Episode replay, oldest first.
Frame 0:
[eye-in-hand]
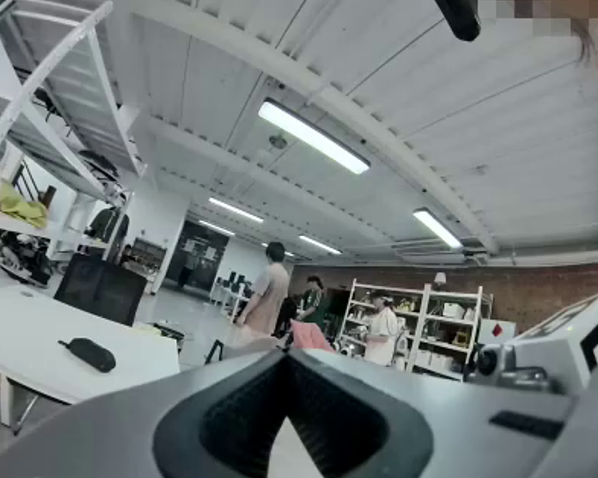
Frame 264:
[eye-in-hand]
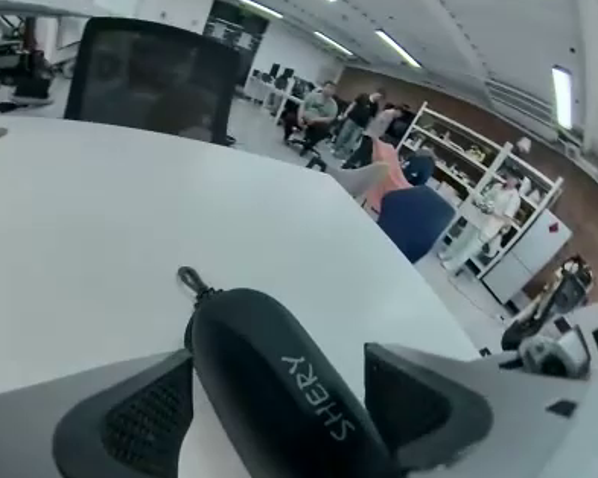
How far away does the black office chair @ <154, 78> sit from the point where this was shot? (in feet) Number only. 1.7
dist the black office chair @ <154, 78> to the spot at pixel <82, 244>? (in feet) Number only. 2.1
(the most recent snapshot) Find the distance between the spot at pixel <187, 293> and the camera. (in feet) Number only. 0.5
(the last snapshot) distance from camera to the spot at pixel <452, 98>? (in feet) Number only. 12.8
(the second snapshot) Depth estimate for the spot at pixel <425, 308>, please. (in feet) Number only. 1.0
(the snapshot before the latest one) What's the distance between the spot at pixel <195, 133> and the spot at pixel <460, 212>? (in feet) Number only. 12.7
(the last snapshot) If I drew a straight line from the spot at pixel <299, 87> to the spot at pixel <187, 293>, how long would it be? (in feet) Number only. 16.8
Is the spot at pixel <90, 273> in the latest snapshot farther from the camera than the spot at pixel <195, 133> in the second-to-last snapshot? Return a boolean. False
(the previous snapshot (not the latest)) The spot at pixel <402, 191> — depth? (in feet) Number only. 10.1
